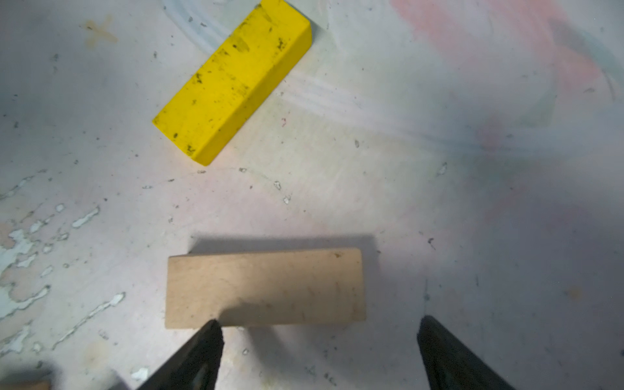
What side-to-side motion aligns the claw with the yellow block? Tell me briefly.
=> From here, 1.7 in to the left.
How far laterally do the gripper fingers have to travel to be aligned with the yellow plank located at column 302, row 286? Tell me briefly.
=> About 0.2 in to the left, I think.
Determine the vertical component, in the gripper camera image, of the yellow plank located at column 302, row 286's offset from the gripper's pointing line. Answer in a sentence.
=> You need 0.5 in up.
